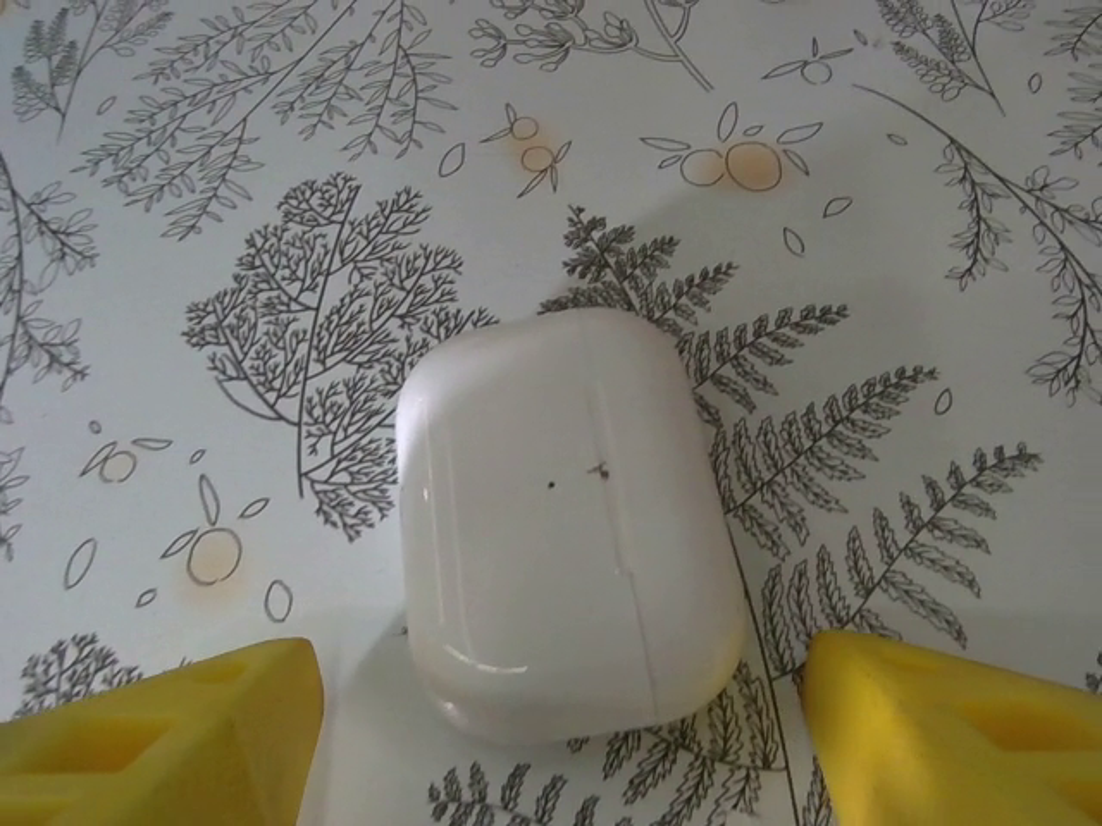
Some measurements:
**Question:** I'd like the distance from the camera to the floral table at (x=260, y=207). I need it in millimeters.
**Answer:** about 137mm

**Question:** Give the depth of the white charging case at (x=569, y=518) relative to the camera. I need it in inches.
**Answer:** about 3.4in

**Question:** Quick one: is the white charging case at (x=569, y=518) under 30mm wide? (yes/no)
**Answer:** no

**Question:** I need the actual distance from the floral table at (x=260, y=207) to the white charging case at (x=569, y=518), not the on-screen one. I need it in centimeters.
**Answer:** about 9.8cm

